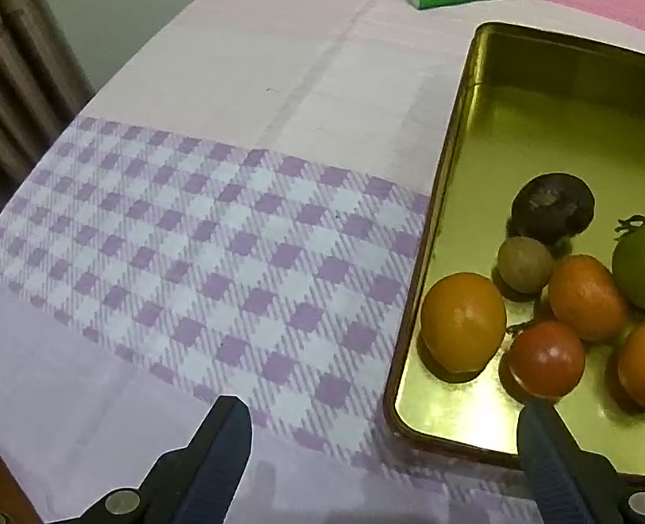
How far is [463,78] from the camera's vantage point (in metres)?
0.22

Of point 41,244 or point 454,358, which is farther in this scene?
point 41,244

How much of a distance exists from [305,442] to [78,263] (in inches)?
6.54

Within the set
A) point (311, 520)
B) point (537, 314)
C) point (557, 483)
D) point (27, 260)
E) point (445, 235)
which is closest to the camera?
point (557, 483)

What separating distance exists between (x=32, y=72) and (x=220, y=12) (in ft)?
2.50

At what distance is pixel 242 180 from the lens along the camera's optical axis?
0.875 feet

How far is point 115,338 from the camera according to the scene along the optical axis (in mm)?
228

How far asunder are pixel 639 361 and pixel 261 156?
0.22 meters

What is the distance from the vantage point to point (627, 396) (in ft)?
0.57

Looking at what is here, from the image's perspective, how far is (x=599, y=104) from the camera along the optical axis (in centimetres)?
25.9

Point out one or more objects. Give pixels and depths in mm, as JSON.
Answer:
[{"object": "checked cloth", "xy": [188, 247], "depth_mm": 249}]

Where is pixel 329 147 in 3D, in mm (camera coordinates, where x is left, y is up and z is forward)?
(-3, 64, 270)

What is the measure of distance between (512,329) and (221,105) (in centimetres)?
22.8

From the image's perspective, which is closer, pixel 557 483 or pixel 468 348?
pixel 557 483

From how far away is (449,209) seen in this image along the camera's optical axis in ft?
0.77

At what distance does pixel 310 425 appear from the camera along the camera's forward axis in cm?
19.2

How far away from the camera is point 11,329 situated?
241 millimetres

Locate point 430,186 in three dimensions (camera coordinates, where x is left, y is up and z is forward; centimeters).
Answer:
(-5.5, 3.9, 24.6)
